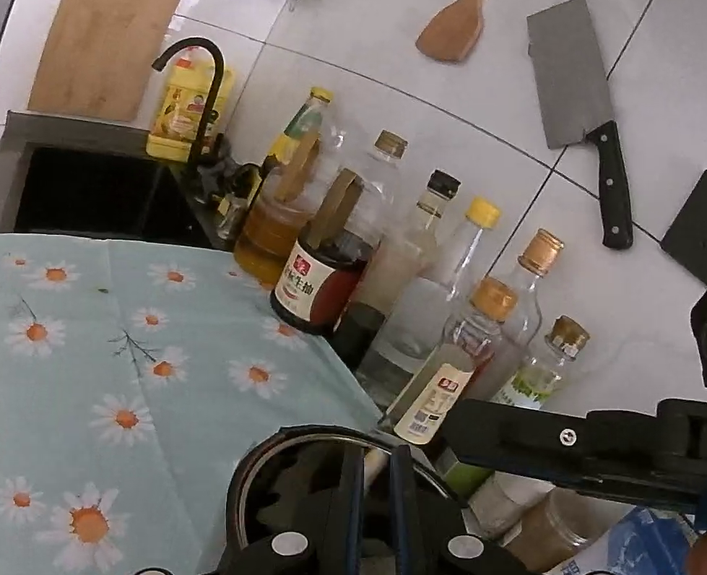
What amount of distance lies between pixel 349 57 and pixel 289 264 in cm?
39.1

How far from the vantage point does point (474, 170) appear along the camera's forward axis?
490 mm

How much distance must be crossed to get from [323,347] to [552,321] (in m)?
0.27

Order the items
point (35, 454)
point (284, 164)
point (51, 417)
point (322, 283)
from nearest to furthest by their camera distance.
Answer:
point (35, 454)
point (51, 417)
point (322, 283)
point (284, 164)

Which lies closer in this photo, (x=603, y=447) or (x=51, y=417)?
(x=603, y=447)

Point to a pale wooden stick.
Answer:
[373,464]

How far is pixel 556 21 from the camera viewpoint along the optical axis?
0.40 metres

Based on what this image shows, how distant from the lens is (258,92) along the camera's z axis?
90.9 centimetres

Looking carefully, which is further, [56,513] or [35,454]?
[35,454]

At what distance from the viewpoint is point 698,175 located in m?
0.30

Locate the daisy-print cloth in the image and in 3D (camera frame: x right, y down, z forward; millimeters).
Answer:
(87, 336), at (-255, 39, 370)

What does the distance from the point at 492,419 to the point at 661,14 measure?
1.544 feet

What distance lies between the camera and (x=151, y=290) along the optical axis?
0.48 metres

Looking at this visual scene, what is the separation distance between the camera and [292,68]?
32.09 inches

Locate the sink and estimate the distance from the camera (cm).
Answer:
(87, 195), 81.9 cm

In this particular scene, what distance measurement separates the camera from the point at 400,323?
0.47 meters

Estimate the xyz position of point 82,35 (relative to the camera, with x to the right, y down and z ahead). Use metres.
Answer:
(-0.547, -0.531, 0.674)

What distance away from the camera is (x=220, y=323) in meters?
0.49

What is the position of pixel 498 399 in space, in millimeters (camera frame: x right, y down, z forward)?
(133, 100, 384)

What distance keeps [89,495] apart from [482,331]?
1.082ft
